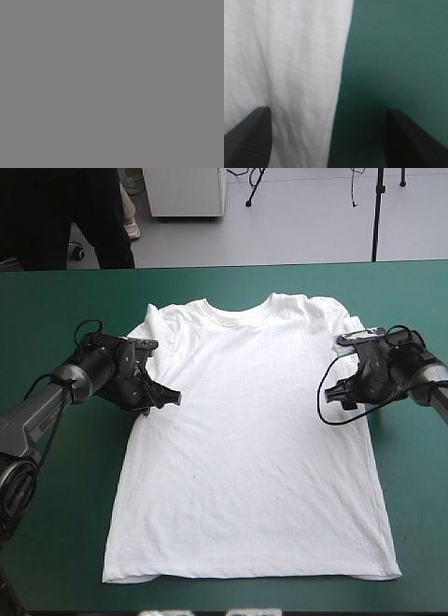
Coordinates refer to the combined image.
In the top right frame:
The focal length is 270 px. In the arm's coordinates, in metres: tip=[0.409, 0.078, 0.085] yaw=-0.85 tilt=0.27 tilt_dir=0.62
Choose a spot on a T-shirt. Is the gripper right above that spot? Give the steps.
T-shirt: pixel (249, 37)
Spot straight below the gripper: (327, 124)
Offset right in the picture ≈ -0.035 m
Offset up in the picture ≈ 0.041 m
Picture right, in the arm's axes = (cos(yaw), sin(yaw)) = (cos(-0.85), sin(-0.85)) = (0.660, -0.751)
Picture up, in the arm's axes = (-sin(yaw), cos(yaw)) = (0.751, 0.660)
Move = offset right × picture right + offset up × picture up = -0.035 × (0.660, -0.751) + 0.041 × (0.751, 0.660) = (0.008, 0.053) m
New position = tip + move = (0.409, 0.078) + (0.008, 0.053) = (0.417, 0.131) m
Length of the move = √(0.008² + 0.053²) = 0.054 m
Lined up (within 0.02 m)? 0.054 ≥ 0.02, so no
